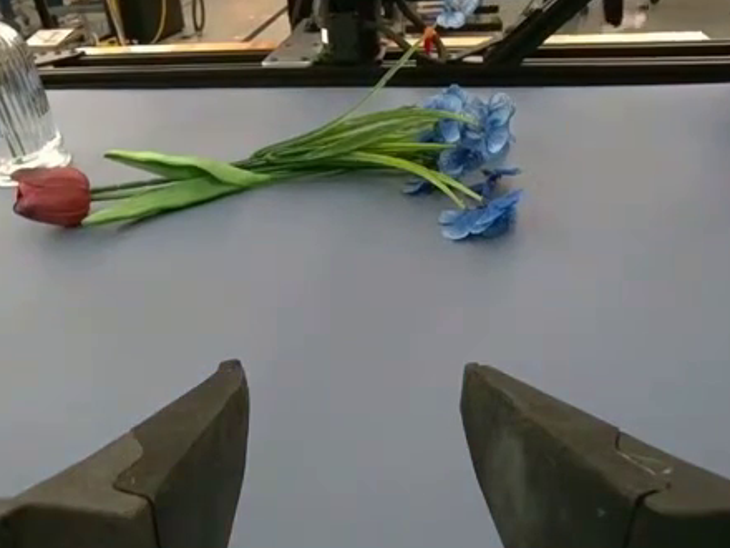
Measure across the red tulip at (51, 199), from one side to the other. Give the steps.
Actual size ≈ 3.4 cm
Edges: (51, 168), (51, 223)
Size in pixels = 223 - 168 = 55 px
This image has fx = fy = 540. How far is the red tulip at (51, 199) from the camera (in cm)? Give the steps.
Distance = focal length × actual size / size in pixels = 540 × 3.4 / 55 = 33.4 cm
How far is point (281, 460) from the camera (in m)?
0.194
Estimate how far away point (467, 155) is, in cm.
32.1
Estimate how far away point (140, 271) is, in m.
0.295
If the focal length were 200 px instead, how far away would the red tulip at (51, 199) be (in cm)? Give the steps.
Distance = focal length × actual size / size in pixels = 200 × 3.4 / 55 = 12.4 cm
